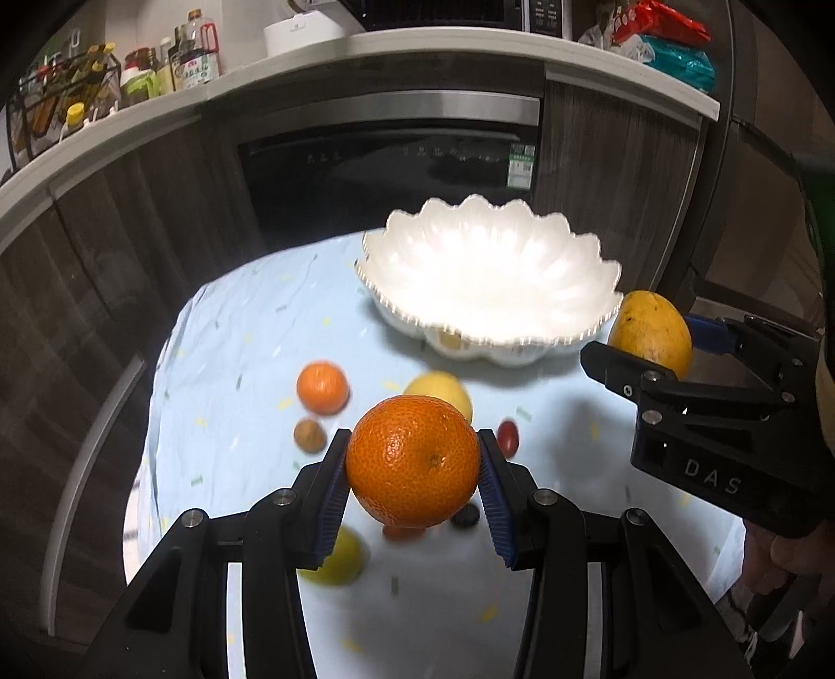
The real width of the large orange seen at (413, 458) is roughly 4.2 cm.
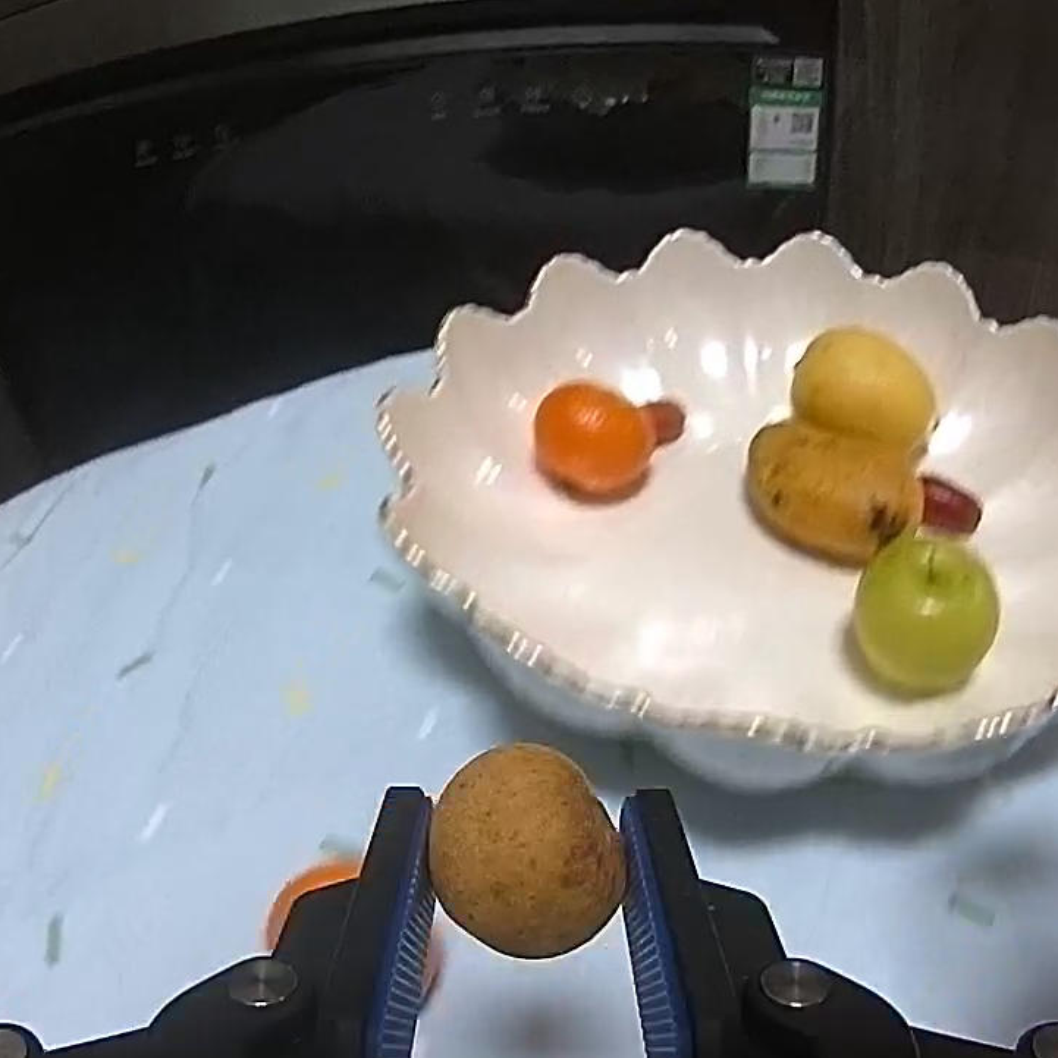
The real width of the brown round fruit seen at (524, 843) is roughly 2.3 cm.
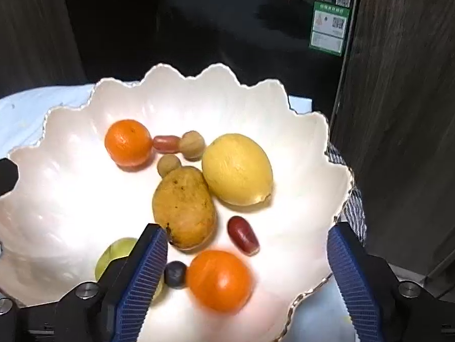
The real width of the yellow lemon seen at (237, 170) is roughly 5.0 cm.
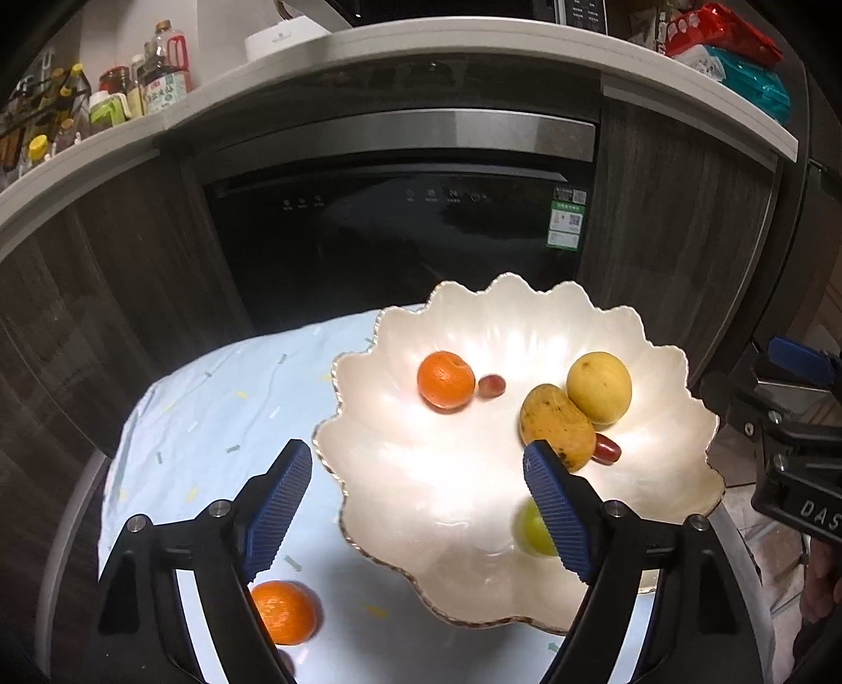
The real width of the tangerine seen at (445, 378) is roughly 4.7 cm.
